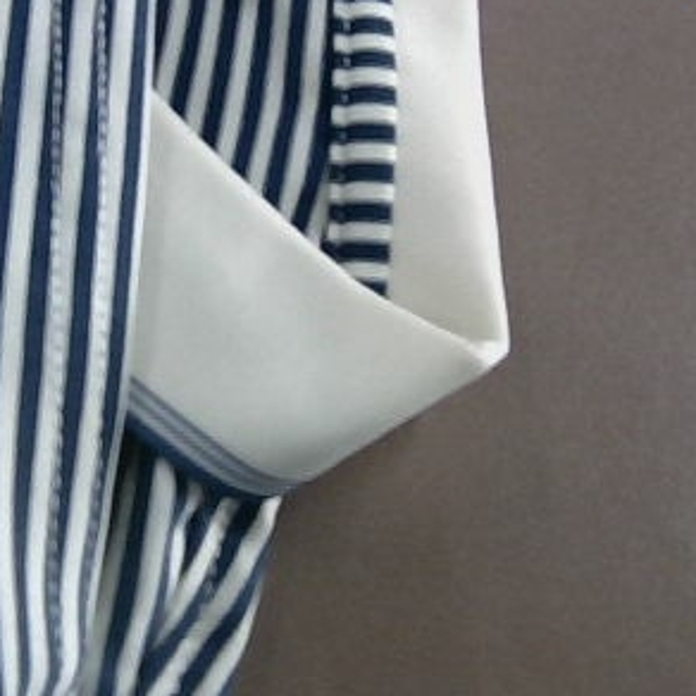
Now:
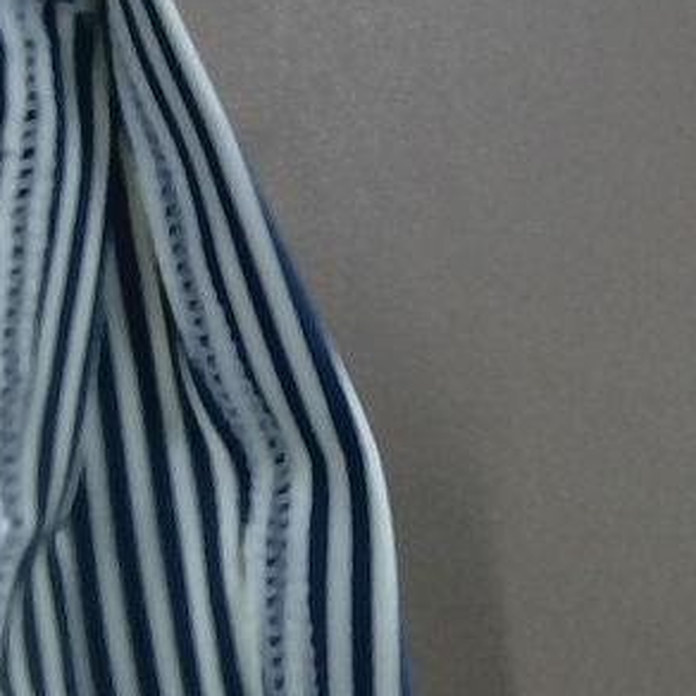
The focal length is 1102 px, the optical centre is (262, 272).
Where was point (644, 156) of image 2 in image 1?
out of view
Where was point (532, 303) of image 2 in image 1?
out of view
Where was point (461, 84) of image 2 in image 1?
out of view
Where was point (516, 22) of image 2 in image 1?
out of view
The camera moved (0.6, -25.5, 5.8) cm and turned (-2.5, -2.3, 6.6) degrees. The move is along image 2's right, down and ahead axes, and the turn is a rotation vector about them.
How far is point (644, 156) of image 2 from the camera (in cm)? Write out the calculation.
Match in image 1: out of view, so can't triangulate
Depth: about 20.8 cm
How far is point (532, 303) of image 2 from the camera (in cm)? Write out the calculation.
Match in image 1: out of view, so can't triangulate
Depth: about 19.5 cm
